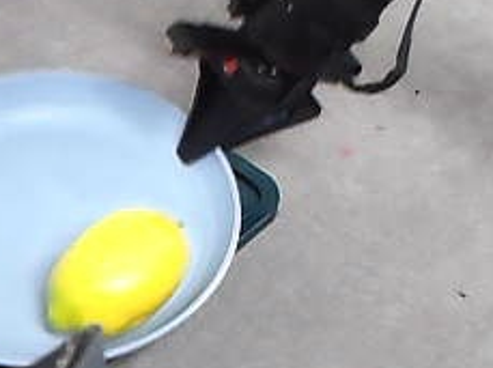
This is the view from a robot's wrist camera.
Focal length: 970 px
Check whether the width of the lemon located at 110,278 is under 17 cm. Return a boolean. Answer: true
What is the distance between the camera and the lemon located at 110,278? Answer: 50.4 cm
